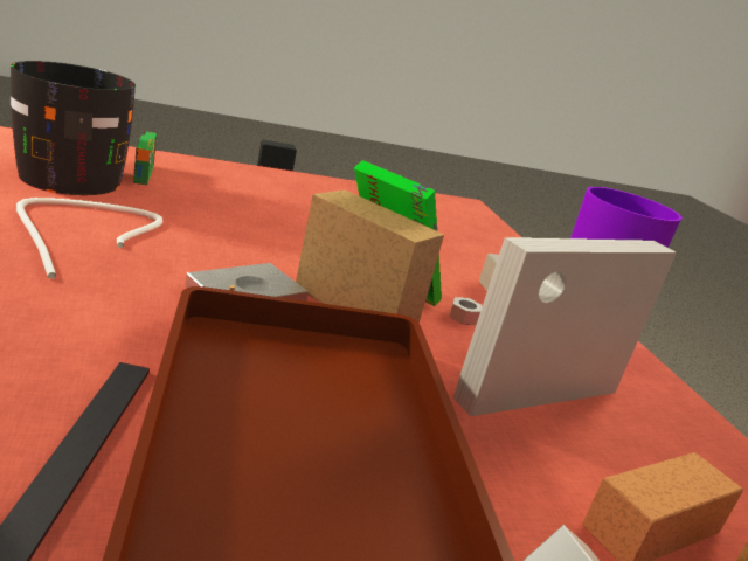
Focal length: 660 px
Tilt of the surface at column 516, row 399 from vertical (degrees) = 0
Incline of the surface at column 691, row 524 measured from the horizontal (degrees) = 90
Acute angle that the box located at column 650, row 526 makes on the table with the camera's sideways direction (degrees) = 30
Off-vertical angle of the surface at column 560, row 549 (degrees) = 38
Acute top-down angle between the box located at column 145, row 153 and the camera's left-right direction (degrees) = 78
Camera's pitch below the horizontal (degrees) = 23
